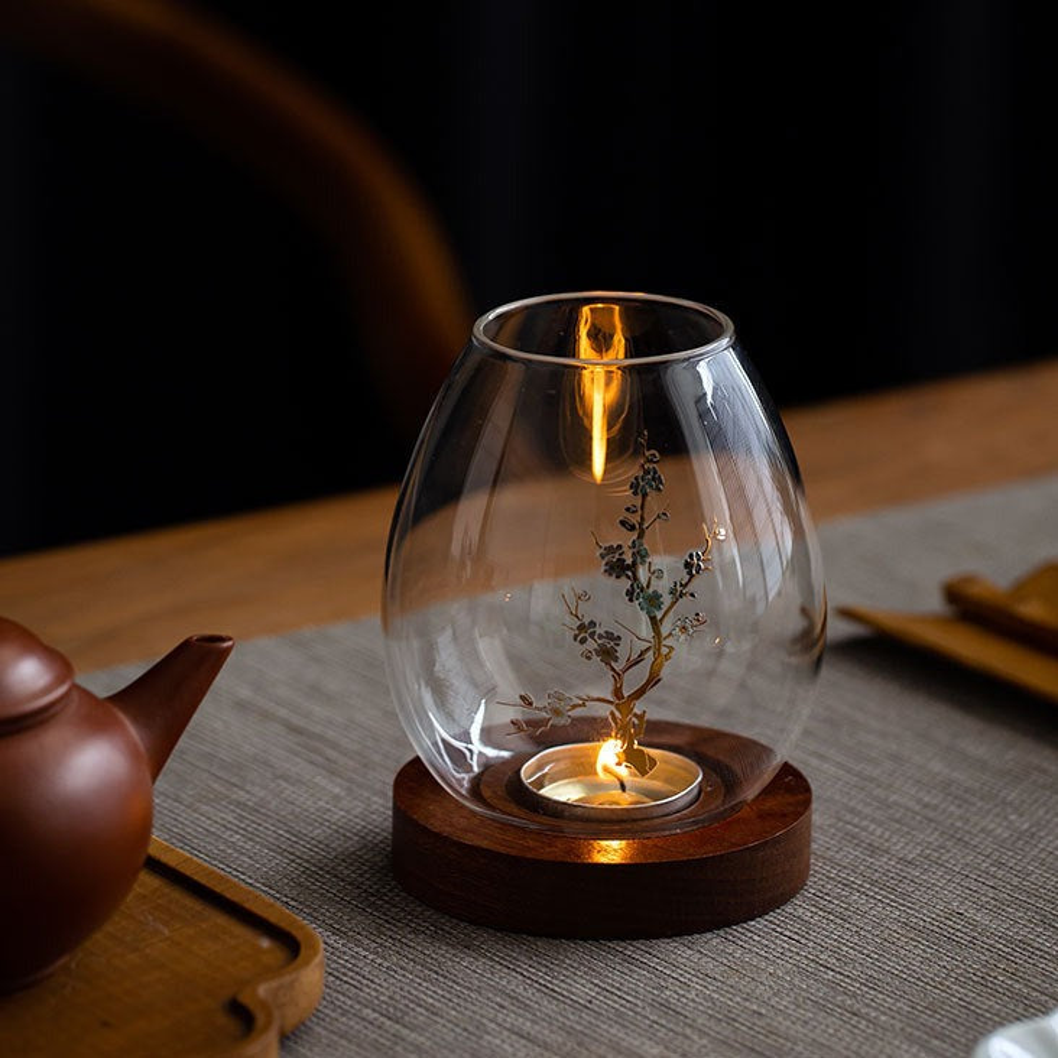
Input: distance camera the glass candle holder at (603, 574)
(Unit: mm) Roughly is fine. Answer in a sentence.
Output: The camera is separated from the glass candle holder at (603, 574) by 592 mm.
Input: Is the gap between the camera and the tea light candle at (607, 784) smaller than 780 mm? Yes or no?
Output: Yes
Input: If I'm looking through this camera, how far away is the glass rim at (607, 297)? (Unit: mm) Roughly is fine. Answer in a sentence.
Output: From the viewpoint of this photo, the glass rim at (607, 297) is 618 mm away.
Input: How much distance separates the camera from the teapot spout at (171, 694)? (Unit: mm) Roughly is fine. Answer in a sentence.
Output: The photo places the teapot spout at (171, 694) at a depth of 565 mm.
Input: So how far away from us is the spot at pixel (567, 370) in this picture? (Unit: mm) Roughly is fine. Answer in a sentence.
Output: The range from the camera to the spot at pixel (567, 370) is 585 mm.
Input: I need to know if the wooden base at (599, 865) is closer than 1000 mm to the camera. Yes or no?
Output: Yes
Input: what is distance of the spot at pixel (998, 795) to the camera
(Unit: mm) Roughly is fine. Answer in a sentence.
Output: Looking through the camera, the spot at pixel (998, 795) is about 667 mm away.
